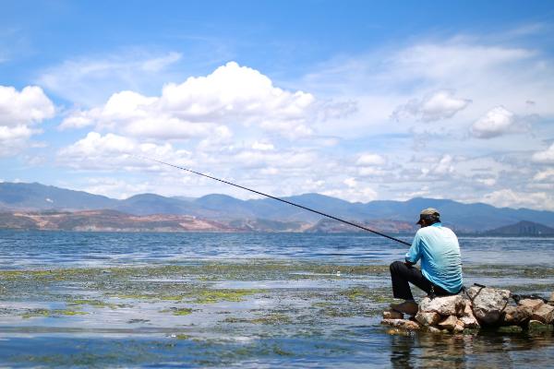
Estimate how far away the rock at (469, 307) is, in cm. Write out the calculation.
Opposite edges: (467, 299), (468, 316)
Physical size ≈ 37.9 cm
Apparent size = √((468 − 467)² + (316 − 299)²) = 17 px
Focal length ≈ 630 px
Distance from the camera = focal length × physical size ÷ apparent size = 630 × 37.9 ÷ 17 = 1404.5 cm
